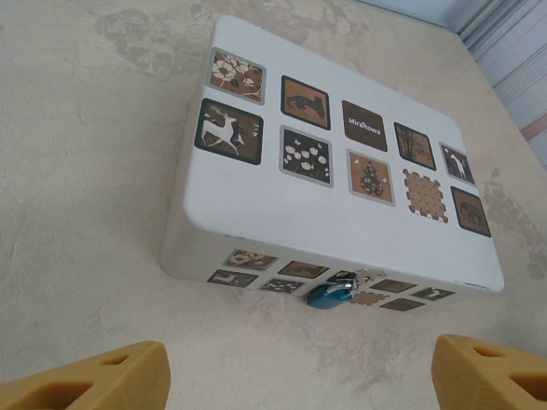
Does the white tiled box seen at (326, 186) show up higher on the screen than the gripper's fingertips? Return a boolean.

true

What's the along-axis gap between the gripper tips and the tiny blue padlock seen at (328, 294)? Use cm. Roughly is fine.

14

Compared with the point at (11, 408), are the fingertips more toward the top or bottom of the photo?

top

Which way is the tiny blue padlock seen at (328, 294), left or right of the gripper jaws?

right

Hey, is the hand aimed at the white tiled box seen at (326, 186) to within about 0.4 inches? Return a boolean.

false

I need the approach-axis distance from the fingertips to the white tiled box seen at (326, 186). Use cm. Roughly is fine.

15

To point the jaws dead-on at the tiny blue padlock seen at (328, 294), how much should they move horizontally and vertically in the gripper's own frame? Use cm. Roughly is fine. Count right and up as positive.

(2, -9)

